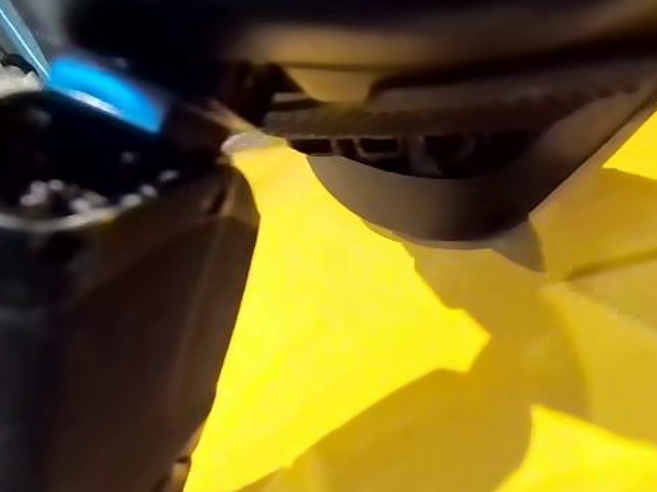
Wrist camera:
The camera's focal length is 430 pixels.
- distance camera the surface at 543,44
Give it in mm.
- Approx. 47 millimeters.
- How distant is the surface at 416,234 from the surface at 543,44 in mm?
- Approx. 72 millimeters.
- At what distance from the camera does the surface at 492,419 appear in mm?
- Approx. 108 millimeters.
